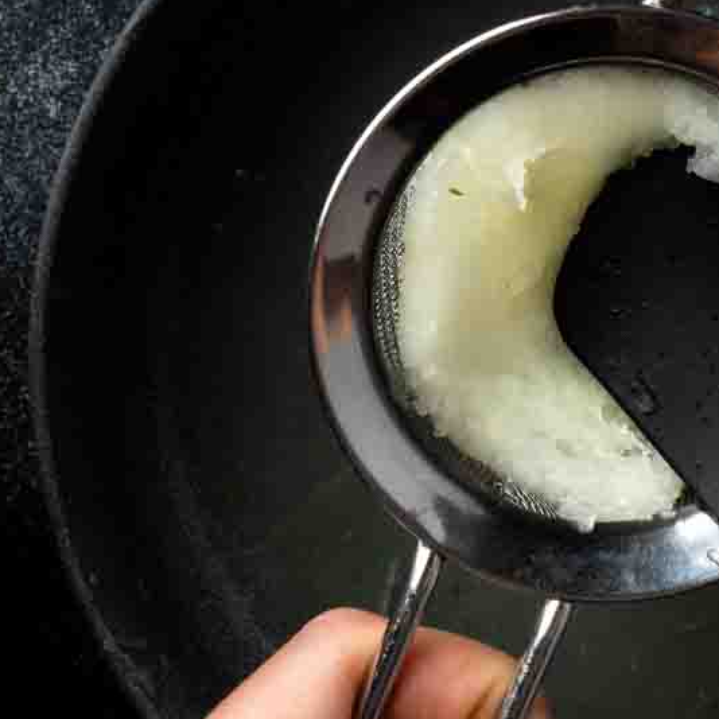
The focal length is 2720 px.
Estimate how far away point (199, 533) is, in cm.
45.7
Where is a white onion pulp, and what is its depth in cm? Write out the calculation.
Position in the image: (513, 272)
Edges: (506, 478), (580, 67)
Apparent size = √((580 - 506)² + (478 - 67)²) = 418 px
Real size ≈ 6.5 cm
Depth = focal length · real size / apparent size = 2720 · 6.5 / 418 = 42.3 cm
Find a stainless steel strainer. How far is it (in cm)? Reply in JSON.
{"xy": [374, 259], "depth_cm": 42.9}
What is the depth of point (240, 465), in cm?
45.7
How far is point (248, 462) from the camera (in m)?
0.456
